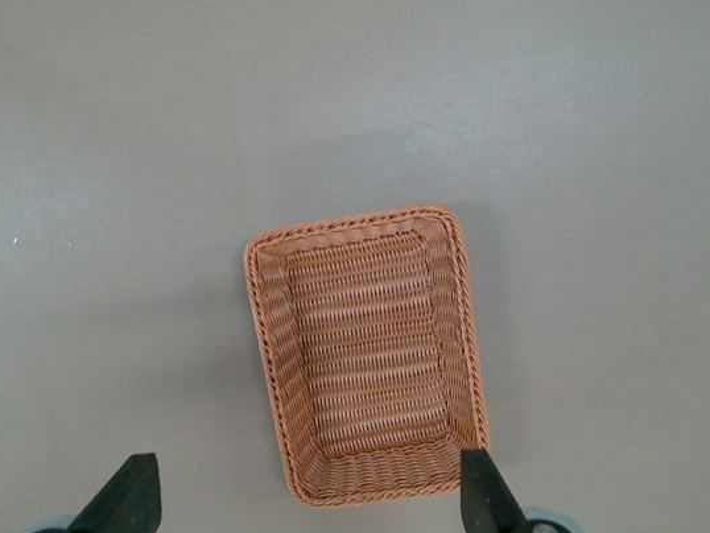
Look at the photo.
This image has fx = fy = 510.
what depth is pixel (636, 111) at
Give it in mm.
About 591 millimetres.
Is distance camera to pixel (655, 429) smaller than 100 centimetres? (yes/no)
Yes.
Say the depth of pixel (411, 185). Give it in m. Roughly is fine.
About 0.61 metres.
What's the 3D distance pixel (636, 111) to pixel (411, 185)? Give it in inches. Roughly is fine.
About 11 inches.
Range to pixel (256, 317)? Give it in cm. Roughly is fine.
About 59 centimetres.
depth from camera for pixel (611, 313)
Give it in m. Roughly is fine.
About 0.63 metres.
